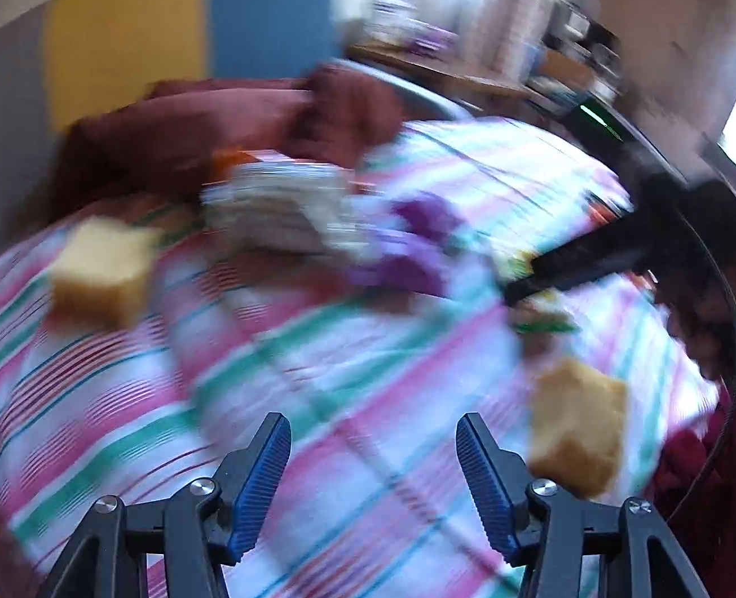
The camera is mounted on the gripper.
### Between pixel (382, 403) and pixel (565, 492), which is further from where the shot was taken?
It's pixel (382, 403).

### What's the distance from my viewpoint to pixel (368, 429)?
Close to 16.8 centimeters.

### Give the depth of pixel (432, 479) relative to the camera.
15.4 centimeters.

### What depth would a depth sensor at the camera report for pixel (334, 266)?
Close to 24.4 centimeters.

